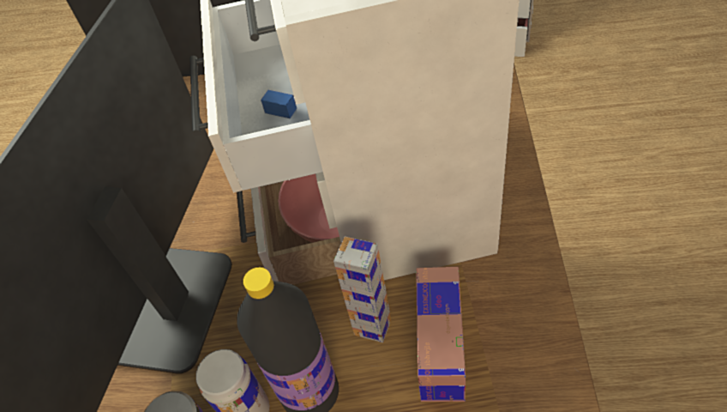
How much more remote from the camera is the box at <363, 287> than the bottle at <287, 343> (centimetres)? 12.1 centimeters
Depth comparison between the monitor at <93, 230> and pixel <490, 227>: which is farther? Pixel <490, 227>
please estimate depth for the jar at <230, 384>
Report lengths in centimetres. 80.0 centimeters
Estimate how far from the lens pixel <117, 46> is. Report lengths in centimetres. 85.2 centimeters
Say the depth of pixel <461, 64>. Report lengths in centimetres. 71.8 centimeters
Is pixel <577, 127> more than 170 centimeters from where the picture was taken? Yes
